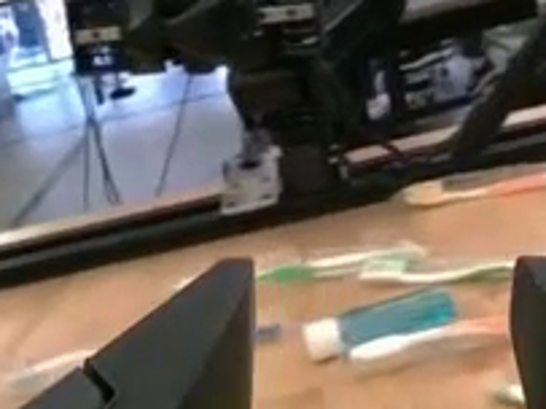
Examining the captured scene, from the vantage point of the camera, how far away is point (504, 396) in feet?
1.458

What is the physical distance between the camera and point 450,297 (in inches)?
21.95

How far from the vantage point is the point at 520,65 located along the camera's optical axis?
752 mm

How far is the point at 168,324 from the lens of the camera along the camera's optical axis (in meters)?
0.086

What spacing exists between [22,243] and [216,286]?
790 mm

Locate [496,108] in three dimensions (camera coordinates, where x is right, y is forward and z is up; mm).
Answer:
(198, 761, 85)

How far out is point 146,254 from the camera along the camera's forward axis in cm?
77.9

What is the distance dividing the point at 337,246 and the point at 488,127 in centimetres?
18.6

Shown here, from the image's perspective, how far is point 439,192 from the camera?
28.76 inches

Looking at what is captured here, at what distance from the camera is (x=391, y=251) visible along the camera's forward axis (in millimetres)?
641

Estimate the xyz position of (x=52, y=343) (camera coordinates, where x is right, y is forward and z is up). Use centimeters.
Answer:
(-16.1, 65.4, -10.1)

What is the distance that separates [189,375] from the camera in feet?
0.247

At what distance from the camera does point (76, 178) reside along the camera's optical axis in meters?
4.462

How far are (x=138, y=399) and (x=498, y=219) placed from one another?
61.6 centimetres

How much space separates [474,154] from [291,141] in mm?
161

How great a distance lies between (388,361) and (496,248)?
14.8 centimetres

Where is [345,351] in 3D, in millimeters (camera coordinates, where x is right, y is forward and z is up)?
(44, 528, -87)

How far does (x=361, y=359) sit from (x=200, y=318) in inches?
17.29
